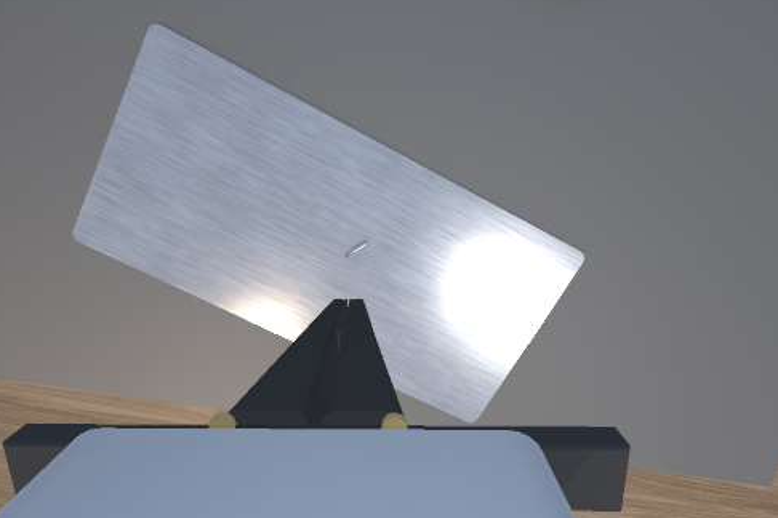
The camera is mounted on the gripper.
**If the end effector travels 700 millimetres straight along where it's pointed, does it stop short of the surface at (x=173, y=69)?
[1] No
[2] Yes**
1

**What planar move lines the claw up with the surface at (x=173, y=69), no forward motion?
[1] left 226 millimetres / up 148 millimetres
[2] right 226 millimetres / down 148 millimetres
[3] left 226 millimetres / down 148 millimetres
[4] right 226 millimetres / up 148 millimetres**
1

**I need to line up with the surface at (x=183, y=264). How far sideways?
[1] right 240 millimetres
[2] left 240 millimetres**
2

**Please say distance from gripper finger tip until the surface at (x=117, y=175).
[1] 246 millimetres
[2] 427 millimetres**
2

